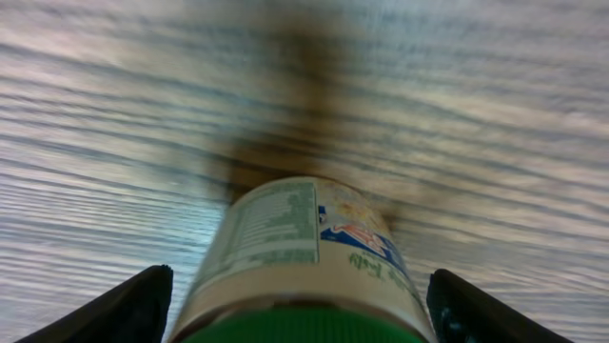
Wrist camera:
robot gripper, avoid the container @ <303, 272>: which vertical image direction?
down

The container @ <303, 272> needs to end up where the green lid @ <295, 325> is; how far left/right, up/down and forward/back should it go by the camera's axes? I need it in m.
left 0.001 / down 0.007 / back 0.010

